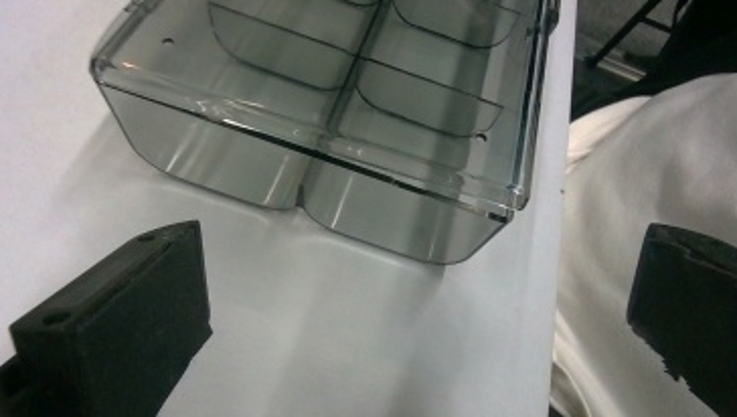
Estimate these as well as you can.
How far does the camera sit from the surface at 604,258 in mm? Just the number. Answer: 213
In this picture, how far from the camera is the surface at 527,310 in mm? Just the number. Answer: 159
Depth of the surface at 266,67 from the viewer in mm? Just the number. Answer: 189
